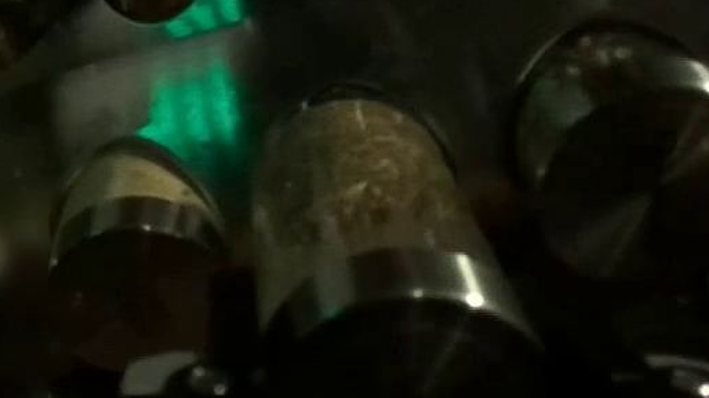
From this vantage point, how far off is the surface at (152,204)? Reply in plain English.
That's 221 mm.
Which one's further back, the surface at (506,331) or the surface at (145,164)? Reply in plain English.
Probably the surface at (145,164).
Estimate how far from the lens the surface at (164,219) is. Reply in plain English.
It's about 217 mm away.
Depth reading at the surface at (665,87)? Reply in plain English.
209 mm, roughly.
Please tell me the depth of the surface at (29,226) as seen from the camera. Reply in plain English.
Looks like 246 mm.
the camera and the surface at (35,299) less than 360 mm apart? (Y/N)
Y.
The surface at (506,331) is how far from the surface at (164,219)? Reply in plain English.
They're about 95 mm apart.
